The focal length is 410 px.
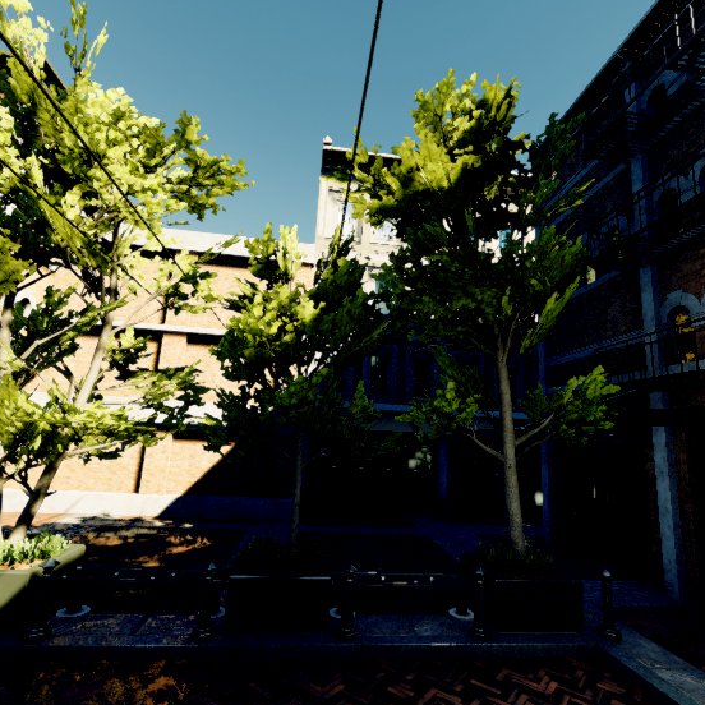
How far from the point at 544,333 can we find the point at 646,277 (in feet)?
11.4

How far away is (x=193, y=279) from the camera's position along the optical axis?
676 centimetres

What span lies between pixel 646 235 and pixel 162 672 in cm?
1106

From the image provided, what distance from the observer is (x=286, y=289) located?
550cm

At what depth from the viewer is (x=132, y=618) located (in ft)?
18.2

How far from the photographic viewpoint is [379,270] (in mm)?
15832

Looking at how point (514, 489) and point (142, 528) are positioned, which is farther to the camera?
point (142, 528)

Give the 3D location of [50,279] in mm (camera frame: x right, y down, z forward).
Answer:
(-9604, -2353, 13287)

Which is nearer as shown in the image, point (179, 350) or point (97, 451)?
point (97, 451)

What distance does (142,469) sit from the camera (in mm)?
12607

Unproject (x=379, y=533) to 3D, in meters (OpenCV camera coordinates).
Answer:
(0.78, 4.93, 11.14)

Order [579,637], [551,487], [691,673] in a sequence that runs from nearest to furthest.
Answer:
[691,673], [579,637], [551,487]

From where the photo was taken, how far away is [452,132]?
19.7 feet

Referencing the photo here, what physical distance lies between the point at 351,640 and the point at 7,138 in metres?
7.90

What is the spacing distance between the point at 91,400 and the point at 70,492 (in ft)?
21.5

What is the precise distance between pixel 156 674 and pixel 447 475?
11.3m

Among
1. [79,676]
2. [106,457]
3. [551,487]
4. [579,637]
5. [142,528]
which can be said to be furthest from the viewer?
[551,487]

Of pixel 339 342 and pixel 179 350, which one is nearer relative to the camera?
pixel 339 342

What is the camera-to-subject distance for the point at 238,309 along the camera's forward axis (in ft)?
23.8

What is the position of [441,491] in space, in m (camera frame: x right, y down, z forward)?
(3.17, 4.88, 14.34)

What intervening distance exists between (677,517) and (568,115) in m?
10.6

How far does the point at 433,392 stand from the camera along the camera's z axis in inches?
596

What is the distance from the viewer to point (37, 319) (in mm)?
6474
